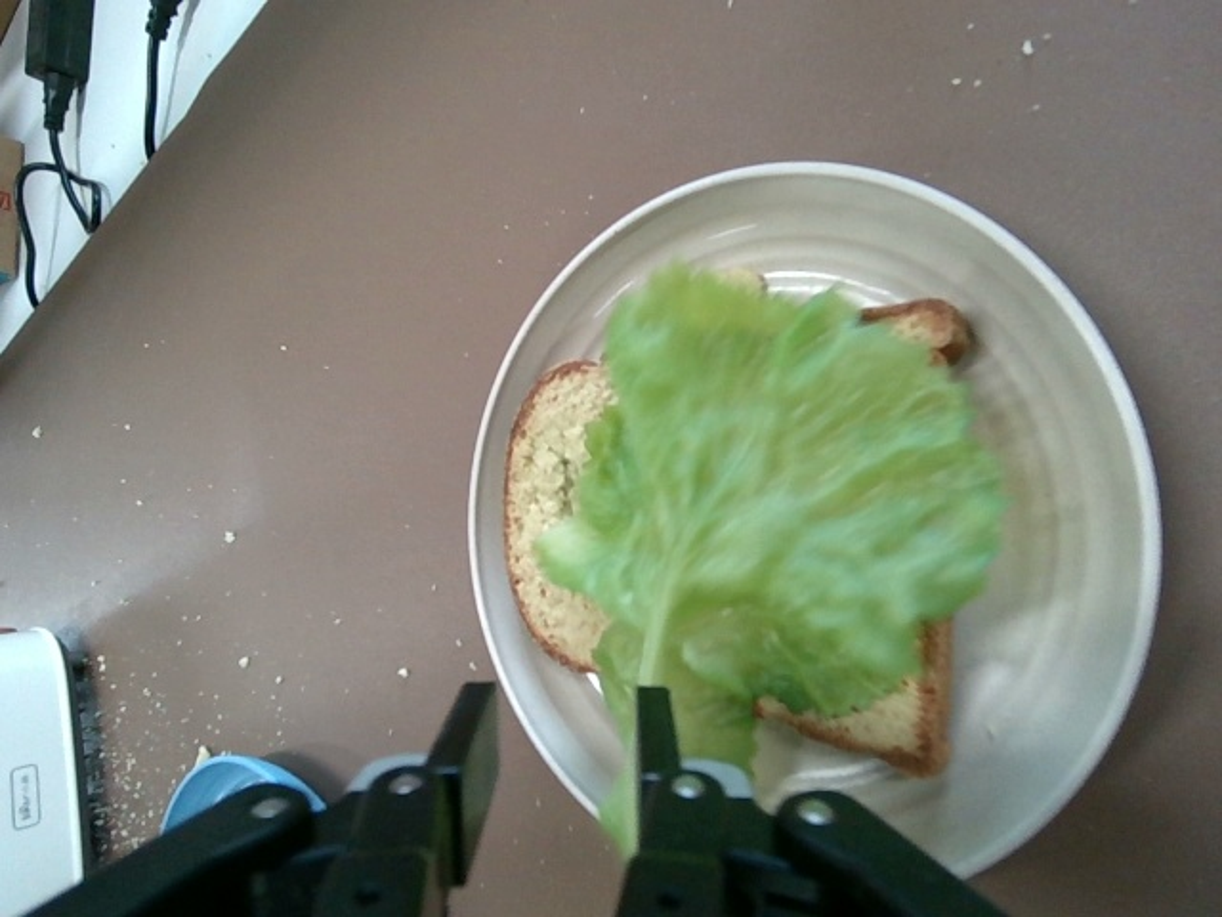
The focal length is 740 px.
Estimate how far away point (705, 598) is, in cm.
16.5
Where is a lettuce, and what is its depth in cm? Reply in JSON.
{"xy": [791, 501], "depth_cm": 16.1}
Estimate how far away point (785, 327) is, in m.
0.17
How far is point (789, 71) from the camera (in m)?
0.23
